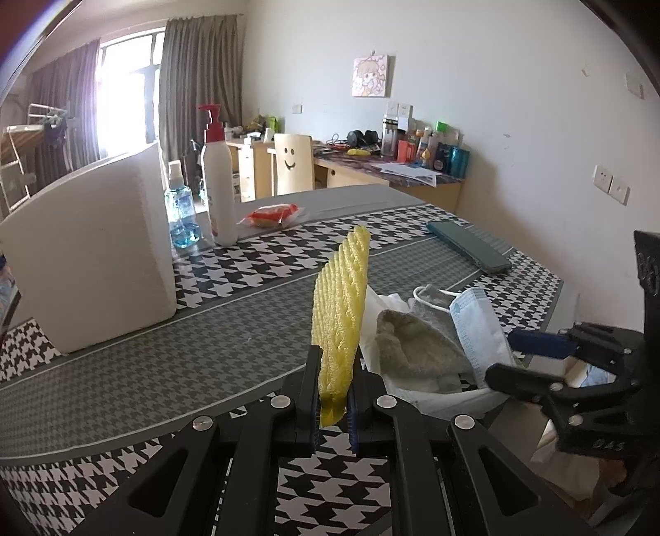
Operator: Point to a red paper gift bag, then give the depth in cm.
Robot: not in view
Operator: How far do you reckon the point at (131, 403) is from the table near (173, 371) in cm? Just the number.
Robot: 4.9
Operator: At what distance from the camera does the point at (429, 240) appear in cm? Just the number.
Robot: 39.5
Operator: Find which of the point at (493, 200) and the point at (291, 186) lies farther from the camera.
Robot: point at (291, 186)
